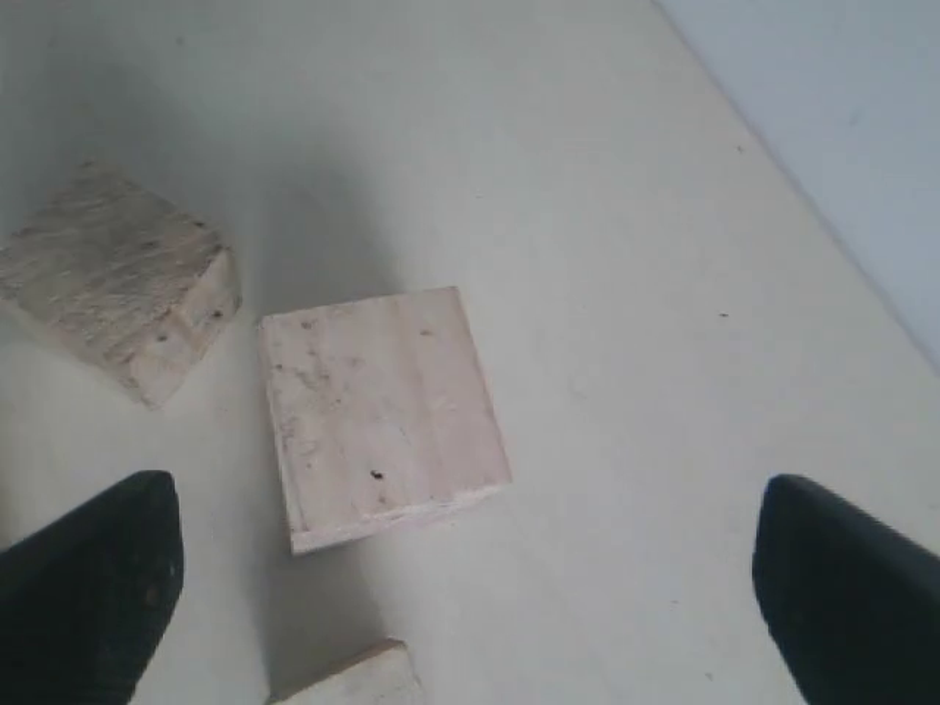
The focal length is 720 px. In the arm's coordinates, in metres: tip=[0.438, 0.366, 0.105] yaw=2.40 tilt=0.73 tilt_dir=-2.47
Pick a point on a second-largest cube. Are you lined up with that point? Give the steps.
Second-largest cube: pixel (385, 417)
Going straight down, the gripper lands at: (402, 557)
Error right in the image ~ -0.011 m
Error up in the image ~ 0.032 m
Image right, in the arm's axes = (cos(yaw), sin(yaw)) = (cos(2.40), sin(2.40)) = (-0.737, 0.675)
Image up, in the arm's axes = (-sin(yaw), cos(yaw)) = (-0.675, -0.737)
Move = error right * image right + error up * image up = -0.011 * (-0.737, 0.675) + 0.032 * (-0.675, -0.737) = (-0.013, -0.031) m
Goal = tip + move = (0.438, 0.366) + (-0.013, -0.031) = (0.425, 0.335) m
Length of the move = sqrt((-0.013)**2 + (-0.031)**2) = 0.034 m
Lined up (within 0.02 m)? 0.034 >= 0.02, so no
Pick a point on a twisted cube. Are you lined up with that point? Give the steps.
Twisted cube: pixel (119, 278)
Going straight down, the gripper lands at: (402, 557)
Error right in the image ~ -0.087 m
Error up in the image ~ 0.072 m
Image right, in the arm's axes = (cos(yaw), sin(yaw)) = (cos(2.40), sin(2.40)) = (-0.737, 0.675)
Image up, in the arm's axes = (-sin(yaw), cos(yaw)) = (-0.675, -0.737)
Move = error right * image right + error up * image up = -0.087 * (-0.737, 0.675) + 0.072 * (-0.675, -0.737) = (0.016, -0.112) m
Goal = tip + move = (0.438, 0.366) + (0.016, -0.112) = (0.454, 0.254) m
Length of the move = sqrt(0.016**2 + (-0.112)**2) = 0.113 m
Lined up (within 0.02 m)? 0.113 >= 0.02, so no
